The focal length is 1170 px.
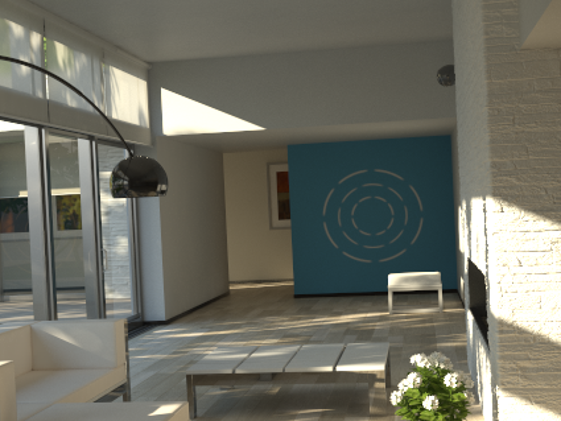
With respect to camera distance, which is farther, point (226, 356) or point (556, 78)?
point (226, 356)

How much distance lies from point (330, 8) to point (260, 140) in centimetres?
500

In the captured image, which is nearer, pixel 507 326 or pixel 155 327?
pixel 507 326

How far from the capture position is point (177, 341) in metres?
11.8

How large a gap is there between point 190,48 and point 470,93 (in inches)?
243

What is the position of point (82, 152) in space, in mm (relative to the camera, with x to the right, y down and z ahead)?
(-1916, -563, 11222)

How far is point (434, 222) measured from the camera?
1658 cm

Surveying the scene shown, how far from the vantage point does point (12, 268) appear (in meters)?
8.82

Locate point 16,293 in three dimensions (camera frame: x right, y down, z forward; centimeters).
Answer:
(-204, 64, 889)

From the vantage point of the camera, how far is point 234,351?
8.11m

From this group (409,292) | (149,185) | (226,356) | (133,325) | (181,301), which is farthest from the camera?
(409,292)

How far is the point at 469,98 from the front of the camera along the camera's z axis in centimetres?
705

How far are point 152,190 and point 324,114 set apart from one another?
798 cm

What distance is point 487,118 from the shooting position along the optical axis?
549 cm

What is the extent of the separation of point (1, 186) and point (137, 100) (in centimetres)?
442

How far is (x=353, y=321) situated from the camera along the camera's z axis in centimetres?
1307

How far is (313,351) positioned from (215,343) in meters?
3.57

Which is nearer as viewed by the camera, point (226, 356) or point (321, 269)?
point (226, 356)

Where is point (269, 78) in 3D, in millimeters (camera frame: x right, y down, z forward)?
(-127, -1499, 13377)

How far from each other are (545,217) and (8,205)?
4.69m

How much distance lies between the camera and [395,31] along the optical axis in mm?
12198

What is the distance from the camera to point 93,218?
11476mm

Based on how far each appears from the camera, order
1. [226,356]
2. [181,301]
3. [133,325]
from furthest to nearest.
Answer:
[181,301] > [133,325] > [226,356]
